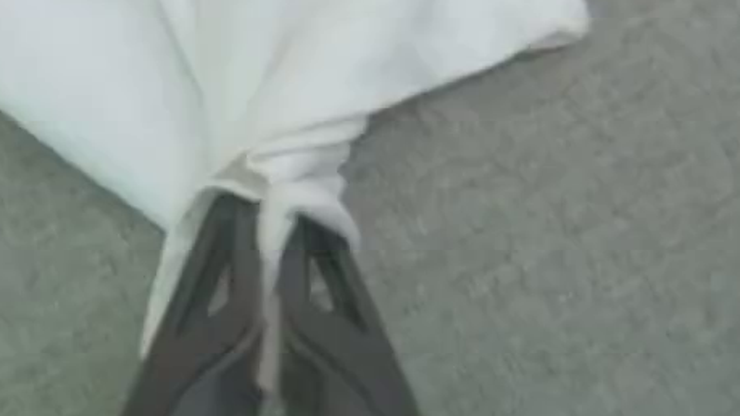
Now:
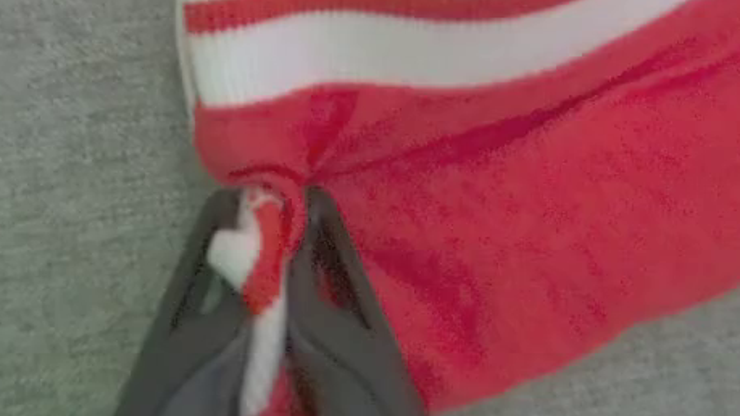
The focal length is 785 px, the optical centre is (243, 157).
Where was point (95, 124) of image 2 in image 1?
out of view
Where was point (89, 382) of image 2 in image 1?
out of view
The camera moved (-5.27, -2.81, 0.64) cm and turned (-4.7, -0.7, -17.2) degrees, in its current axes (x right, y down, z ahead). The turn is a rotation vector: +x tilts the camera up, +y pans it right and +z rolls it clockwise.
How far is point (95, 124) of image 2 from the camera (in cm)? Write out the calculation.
Same point in image 1: out of view, so can't triangulate
Depth by eye ≈ 10.5 cm
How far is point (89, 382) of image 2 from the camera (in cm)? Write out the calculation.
Same point in image 1: out of view, so can't triangulate
Depth by eye ≈ 9.9 cm
